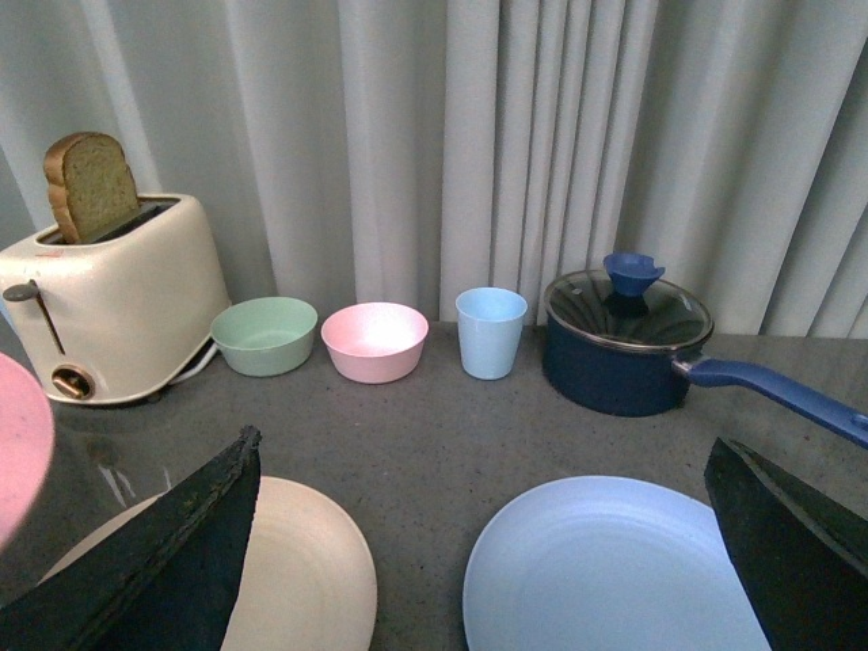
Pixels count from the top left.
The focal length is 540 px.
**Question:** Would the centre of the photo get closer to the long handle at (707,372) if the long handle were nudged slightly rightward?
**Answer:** no

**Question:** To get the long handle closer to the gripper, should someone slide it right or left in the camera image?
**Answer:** left

